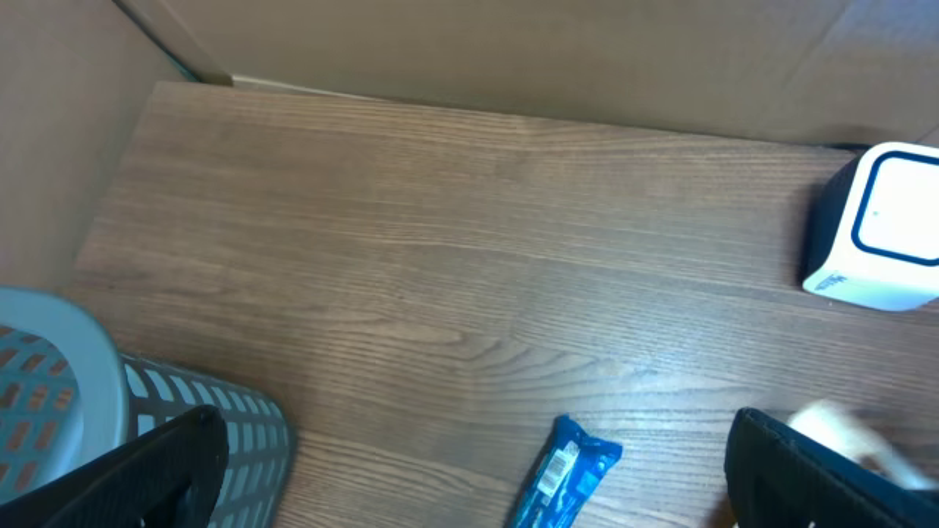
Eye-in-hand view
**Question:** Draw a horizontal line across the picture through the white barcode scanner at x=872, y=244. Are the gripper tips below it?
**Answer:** yes

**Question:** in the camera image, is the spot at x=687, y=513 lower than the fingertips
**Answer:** yes

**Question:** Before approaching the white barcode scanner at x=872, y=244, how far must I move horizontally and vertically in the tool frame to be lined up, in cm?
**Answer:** 33.1 centimeters right, 8.3 centimeters down

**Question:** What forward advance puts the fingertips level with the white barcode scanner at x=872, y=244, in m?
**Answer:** 0.288 meters

